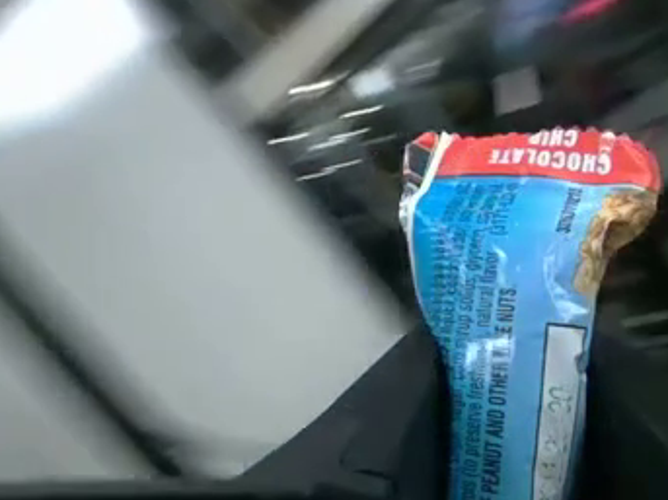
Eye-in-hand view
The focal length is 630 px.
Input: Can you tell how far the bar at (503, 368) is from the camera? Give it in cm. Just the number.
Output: 8
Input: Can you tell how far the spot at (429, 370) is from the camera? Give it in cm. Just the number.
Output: 8
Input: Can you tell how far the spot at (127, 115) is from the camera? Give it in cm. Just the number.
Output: 309
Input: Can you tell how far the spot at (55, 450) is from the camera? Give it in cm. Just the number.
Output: 258
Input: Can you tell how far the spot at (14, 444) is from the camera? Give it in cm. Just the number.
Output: 255
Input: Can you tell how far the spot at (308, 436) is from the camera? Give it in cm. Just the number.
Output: 7
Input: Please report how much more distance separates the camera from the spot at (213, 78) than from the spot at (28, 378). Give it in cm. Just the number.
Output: 77
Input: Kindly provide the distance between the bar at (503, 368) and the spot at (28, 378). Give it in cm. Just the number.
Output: 282
